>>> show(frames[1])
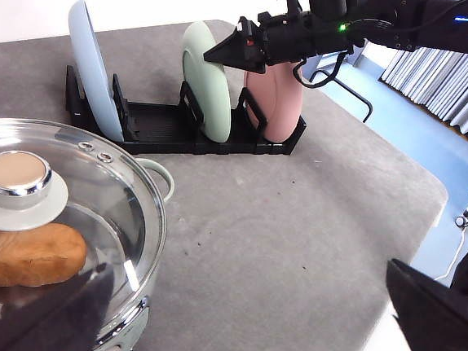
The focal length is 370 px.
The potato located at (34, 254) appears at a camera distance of 13.7 inches.
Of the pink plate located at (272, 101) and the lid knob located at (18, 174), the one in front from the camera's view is the lid knob.
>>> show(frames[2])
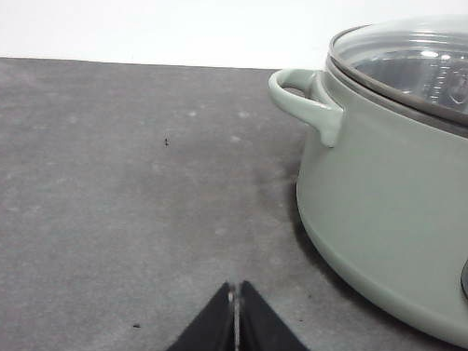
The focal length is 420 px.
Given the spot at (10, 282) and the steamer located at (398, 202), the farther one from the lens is the spot at (10, 282).
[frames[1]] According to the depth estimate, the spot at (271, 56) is 20.6 inches from the camera.
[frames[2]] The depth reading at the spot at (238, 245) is 12.8 inches.
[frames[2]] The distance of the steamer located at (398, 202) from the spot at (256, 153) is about 10.0 inches.
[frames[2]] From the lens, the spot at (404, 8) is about 28.3 inches away.
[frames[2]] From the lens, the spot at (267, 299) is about 11.0 inches away.
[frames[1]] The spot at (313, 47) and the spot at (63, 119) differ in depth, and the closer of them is the spot at (313, 47).
